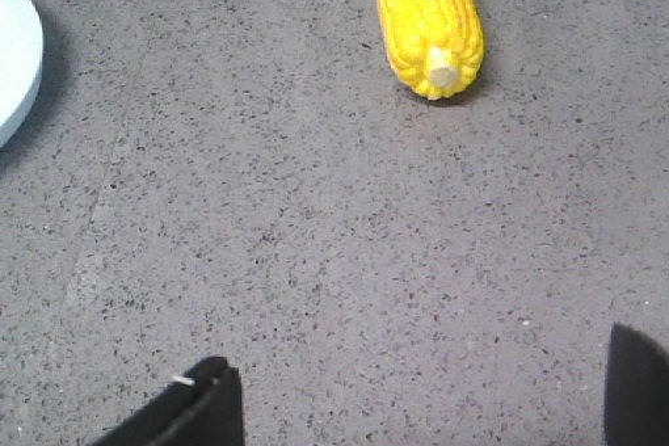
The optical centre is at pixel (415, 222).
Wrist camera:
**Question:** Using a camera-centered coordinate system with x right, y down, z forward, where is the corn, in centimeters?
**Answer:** (0.7, -9.9, 31.7)

